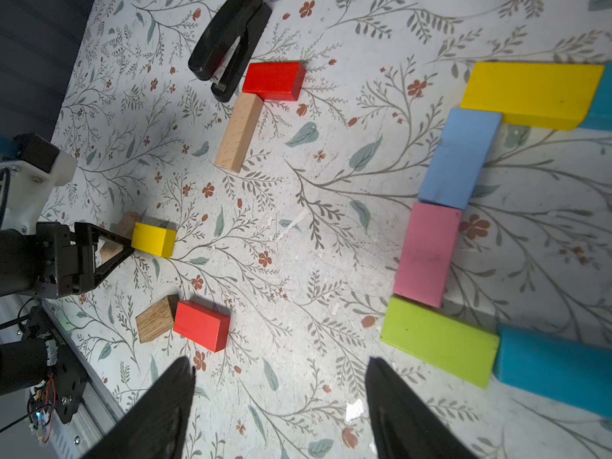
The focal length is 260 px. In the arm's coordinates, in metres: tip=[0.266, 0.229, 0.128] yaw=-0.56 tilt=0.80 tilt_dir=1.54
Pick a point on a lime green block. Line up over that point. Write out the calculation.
Lime green block: pixel (441, 340)
Where the gripper would land: (354, 325)
Error right in the image ≈ 0.057 m
Error up in the image ≈ -0.002 m
Image right, in the arm's axes = (cos(yaw), sin(yaw)) = (cos(-0.56), sin(-0.56)) = (0.847, -0.531)
Image up, in the arm's axes = (-sin(yaw), cos(yaw)) = (0.531, 0.847)
Move = error right × image right + error up × image up = 0.057 × (0.847, -0.531) + (-0.002) × (0.531, 0.847) = (0.047, -0.032) m
Goal = tip + move = (0.266, 0.229) + (0.047, -0.032) = (0.313, 0.197) m
Length of the move = √(0.047² + (-0.032)²) = 0.057 m
Lined up before the move (within 0.02 m)? 0.057 ≥ 0.02, so no
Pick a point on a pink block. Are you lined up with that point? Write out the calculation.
Pink block: pixel (431, 235)
Where the gripper would land: (354, 325)
Error right in the image ≈ 0.057 m
Error up in the image ≈ 0.059 m
Image right, in the arm's axes = (cos(yaw), sin(yaw)) = (cos(-0.56), sin(-0.56)) = (0.847, -0.531)
Image up, in the arm's axes = (-sin(yaw), cos(yaw)) = (0.531, 0.847)
Move = error right × image right + error up × image up = 0.057 × (0.847, -0.531) + 0.059 × (0.531, 0.847) = (0.080, 0.020) m
Goal = tip + move = (0.266, 0.229) + (0.080, 0.020) = (0.346, 0.249) m
Length of the move = √(0.080² + 0.020²) = 0.082 m
Lined up (within 0.02 m)? 0.082 ≥ 0.02, so no
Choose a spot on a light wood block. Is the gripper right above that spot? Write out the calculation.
Light wood block: pixel (248, 107)
Where the gripper would land: (354, 325)
Error right in the image ≈ -0.092 m
Error up in the image ≈ 0.192 m
Image right, in the arm's axes = (cos(yaw), sin(yaw)) = (cos(-0.56), sin(-0.56)) = (0.847, -0.531)
Image up, in the arm's axes = (-sin(yaw), cos(yaw)) = (0.531, 0.847)
Move = error right × image right + error up × image up = -0.092 × (0.847, -0.531) + 0.192 × (0.531, 0.847) = (0.024, 0.211) m
Goal = tip + move = (0.266, 0.229) + (0.024, 0.211) = (0.290, 0.440) m
Length of the move = √(0.024² + 0.211²) = 0.212 m
Lined up (within 0.02 m)? 0.212 ≥ 0.02, so no
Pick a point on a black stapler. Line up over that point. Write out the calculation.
Black stapler: pixel (240, 20)
Where the gripper would land: (354, 325)
Error right in the image ≈ -0.090 m
Error up in the image ≈ 0.272 m
Image right, in the arm's axes = (cos(yaw), sin(yaw)) = (cos(-0.56), sin(-0.56)) = (0.847, -0.531)
Image up, in the arm's axes = (-sin(yaw), cos(yaw)) = (0.531, 0.847)
Move = error right × image right + error up × image up = -0.090 × (0.847, -0.531) + 0.272 × (0.531, 0.847) = (0.068, 0.278) m
Goal = tip + move = (0.266, 0.229) + (0.068, 0.278) = (0.334, 0.507) m
Length of the move = √(0.068² + 0.278²) = 0.286 m
Lined up before the move (within 0.02 m)? 0.286 ≥ 0.02, so no
